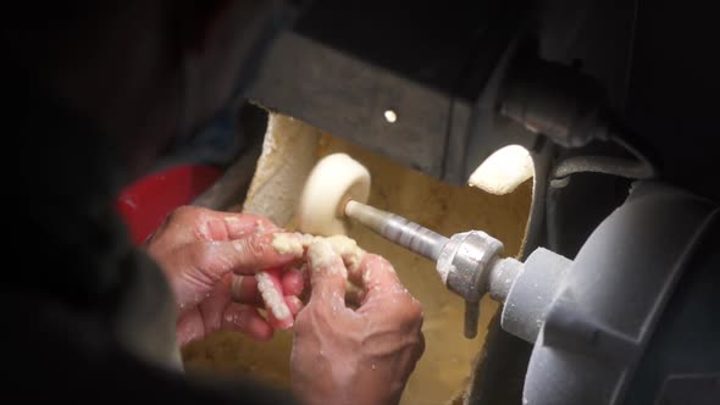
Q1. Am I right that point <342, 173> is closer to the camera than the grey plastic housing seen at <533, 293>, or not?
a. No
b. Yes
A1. a

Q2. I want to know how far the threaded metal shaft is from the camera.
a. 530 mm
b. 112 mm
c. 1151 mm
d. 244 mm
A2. c

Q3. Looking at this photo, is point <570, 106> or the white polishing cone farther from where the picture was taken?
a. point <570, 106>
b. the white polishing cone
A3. b

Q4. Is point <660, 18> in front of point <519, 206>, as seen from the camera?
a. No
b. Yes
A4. b

